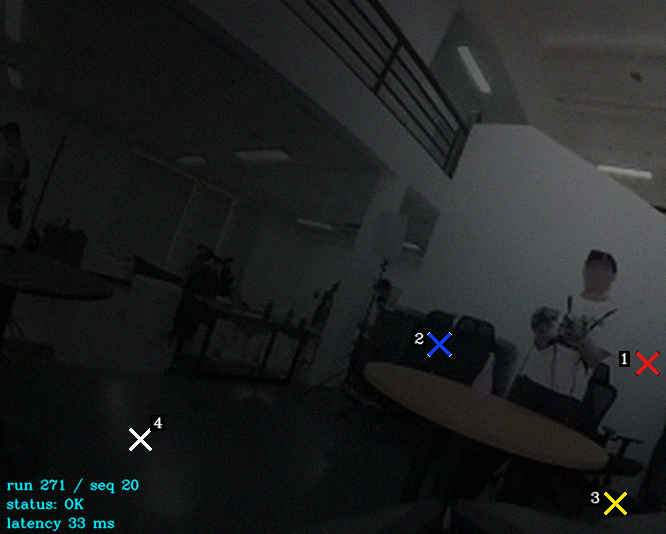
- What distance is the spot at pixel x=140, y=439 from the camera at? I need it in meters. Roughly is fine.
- approximately 1.7 m
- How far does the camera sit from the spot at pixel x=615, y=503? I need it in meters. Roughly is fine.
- approximately 2.0 m
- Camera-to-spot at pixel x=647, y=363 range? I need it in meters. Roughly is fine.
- approximately 2.4 m
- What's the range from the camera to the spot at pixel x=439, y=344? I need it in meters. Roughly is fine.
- approximately 2.9 m
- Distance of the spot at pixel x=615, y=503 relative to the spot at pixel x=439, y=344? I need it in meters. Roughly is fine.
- approximately 2.1 m
